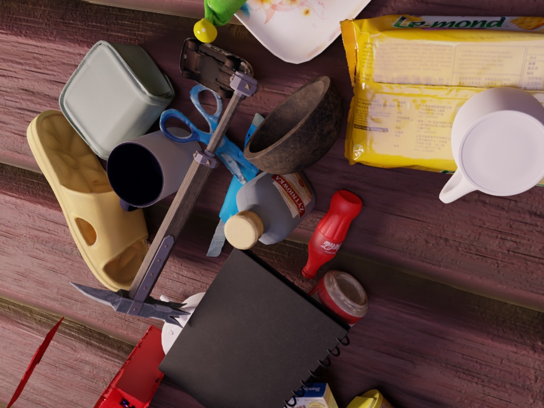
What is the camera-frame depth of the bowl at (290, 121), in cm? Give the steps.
Edges: (336, 89), (258, 168)
Physical size across the line of sight: about 12.0 cm
Apparent size = sqrt((336 - 258)^2 + (168 - 89)^2) = 111 px
Focal length: about 520 px
Depth = focal length * physical size / apparent size = 520 * 12.0 / 111 = 56.2 cm
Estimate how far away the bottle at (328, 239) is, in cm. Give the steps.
Edges: (352, 192), (307, 278)
Physical size across the line of sight: about 11.6 cm
Apparent size = sqrt((352 - 307)^2 + (278 - 192)^2) = 97 px
Depth = focal length * physical size / apparent size = 520 * 11.6 / 97 = 62.2 cm
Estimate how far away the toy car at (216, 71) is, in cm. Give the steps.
Edges: (184, 42), (252, 76)
Physical size across the line of sight: about 8.9 cm
Apparent size = sqrt((252 - 184)^2 + (76 - 42)^2) = 76 px
Depth = focal length * physical size / apparent size = 520 * 8.9 / 76 = 60.9 cm
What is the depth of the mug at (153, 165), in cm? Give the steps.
Edges: (111, 187), (199, 144)
Physical size across the line of sight: about 12.2 cm
Apparent size = sqrt((199 - 111)^2 + (187 - 144)^2) = 98 px
Depth = focal length * physical size / apparent size = 520 * 12.2 / 98 = 64.7 cm
